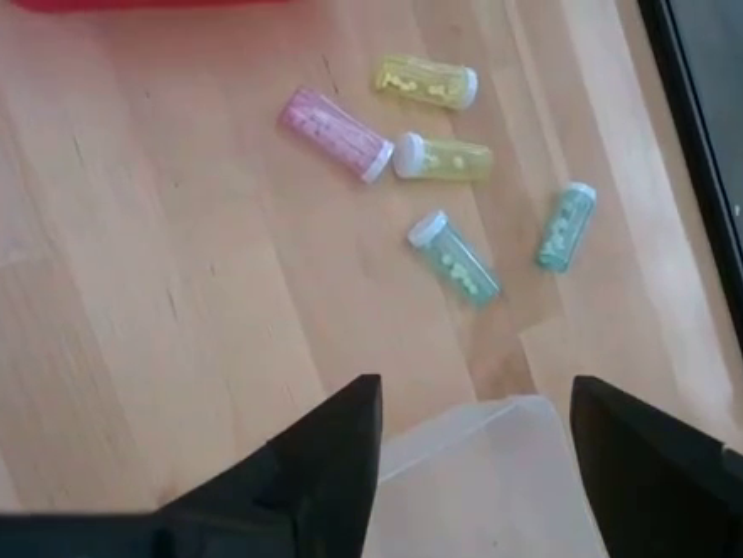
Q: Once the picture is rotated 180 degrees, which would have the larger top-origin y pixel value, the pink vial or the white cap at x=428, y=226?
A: the pink vial
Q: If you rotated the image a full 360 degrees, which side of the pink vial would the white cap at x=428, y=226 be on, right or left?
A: right
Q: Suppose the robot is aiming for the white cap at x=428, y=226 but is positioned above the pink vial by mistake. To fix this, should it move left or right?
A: right
